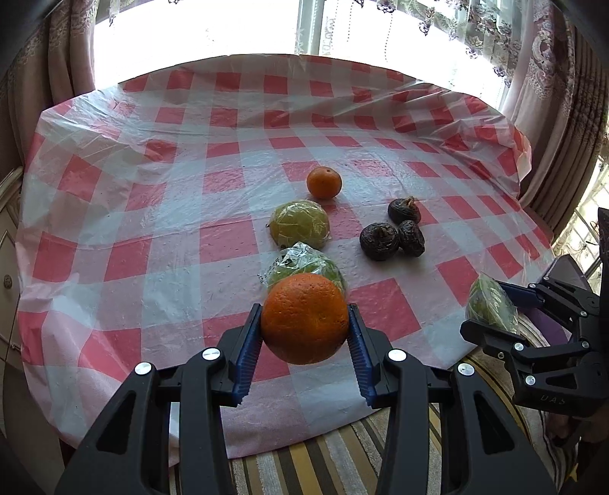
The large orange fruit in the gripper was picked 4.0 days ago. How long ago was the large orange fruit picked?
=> It was picked 4.0 days ago.
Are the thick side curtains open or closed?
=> The thick side curtains are open, drawn to the sides of the window.
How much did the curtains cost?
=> I can't tell the price of the curtains from a photo.
Answer this for the image: the surface at <224, 287> closer to the camera than the surface at <161, 226>? True or false?
=> True.
Is the checked tablecloth at <133, 213> farther from the camera than the surface at <308, 269>, or is it the other way around?
=> checked tablecloth at <133, 213>
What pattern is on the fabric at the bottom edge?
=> Striped
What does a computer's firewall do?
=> A firewall monitors network traffic and blocks connections that aren't allowed.
Assess if the wrapped yellow-green fruit at <300, 225> is at a larger distance from the camera than the wrapped green fruit at <305, 265>. True or false?
=> True.
